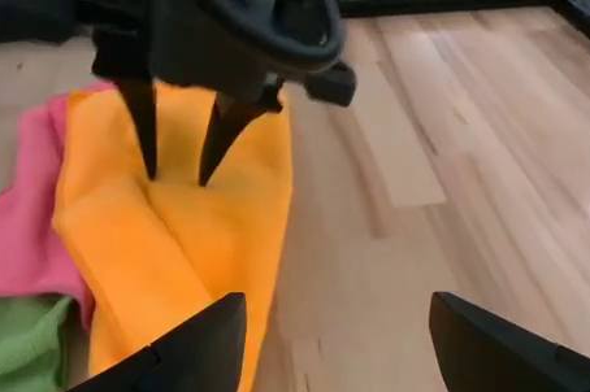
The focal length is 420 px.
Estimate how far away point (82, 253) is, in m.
0.224
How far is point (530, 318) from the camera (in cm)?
24.6
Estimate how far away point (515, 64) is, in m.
0.431
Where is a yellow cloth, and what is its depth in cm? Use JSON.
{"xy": [173, 242], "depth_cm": 23.9}
